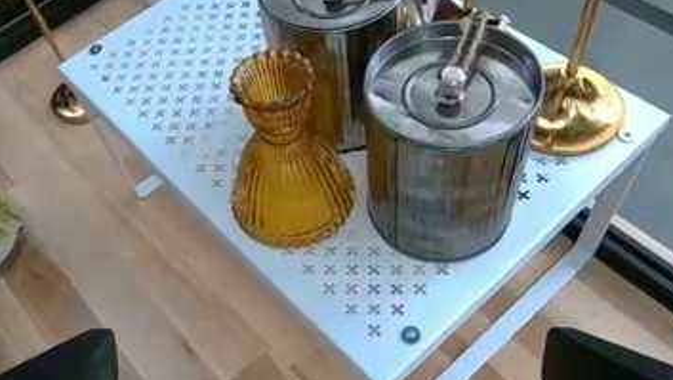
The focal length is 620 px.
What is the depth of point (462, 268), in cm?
31.3
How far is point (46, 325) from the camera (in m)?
0.510
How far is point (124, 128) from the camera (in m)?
0.398
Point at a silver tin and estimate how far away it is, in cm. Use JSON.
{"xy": [445, 151], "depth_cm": 24.9}
